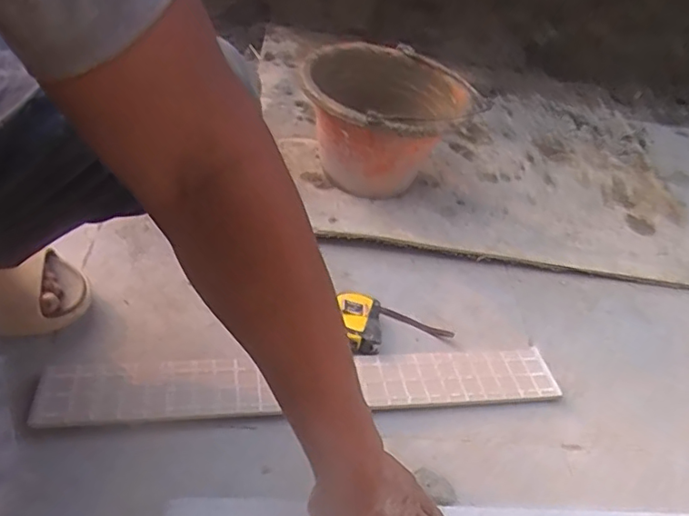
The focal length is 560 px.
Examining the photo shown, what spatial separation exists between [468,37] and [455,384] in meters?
0.82

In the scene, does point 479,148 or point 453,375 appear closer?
point 453,375

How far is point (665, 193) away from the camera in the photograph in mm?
1055

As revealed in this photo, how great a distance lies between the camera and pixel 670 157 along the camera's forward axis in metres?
1.17

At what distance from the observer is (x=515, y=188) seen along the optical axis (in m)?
0.97

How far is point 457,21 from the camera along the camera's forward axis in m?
1.17

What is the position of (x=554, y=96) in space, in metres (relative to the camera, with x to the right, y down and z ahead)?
(0.462, -0.354, 1.225)

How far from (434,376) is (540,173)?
1.700ft

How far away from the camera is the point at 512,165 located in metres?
1.02

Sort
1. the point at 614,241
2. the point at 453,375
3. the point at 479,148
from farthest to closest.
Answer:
1. the point at 479,148
2. the point at 614,241
3. the point at 453,375

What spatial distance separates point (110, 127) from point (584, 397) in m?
0.65

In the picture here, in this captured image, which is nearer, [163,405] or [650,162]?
[163,405]

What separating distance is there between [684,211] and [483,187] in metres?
0.39

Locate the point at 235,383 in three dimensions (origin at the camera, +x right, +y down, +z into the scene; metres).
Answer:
(-0.117, 0.136, 0.603)

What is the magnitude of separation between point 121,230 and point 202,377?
0.931ft

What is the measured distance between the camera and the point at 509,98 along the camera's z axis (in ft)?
3.84

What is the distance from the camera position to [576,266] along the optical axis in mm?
857

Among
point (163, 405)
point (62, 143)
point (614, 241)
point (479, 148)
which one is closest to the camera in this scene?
point (62, 143)

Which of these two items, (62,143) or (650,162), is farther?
(650,162)

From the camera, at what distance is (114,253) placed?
0.74m

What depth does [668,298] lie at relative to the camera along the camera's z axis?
868 millimetres

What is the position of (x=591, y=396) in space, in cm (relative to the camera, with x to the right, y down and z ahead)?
(31.0, 17.4, 70.1)

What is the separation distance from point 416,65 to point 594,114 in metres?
0.52
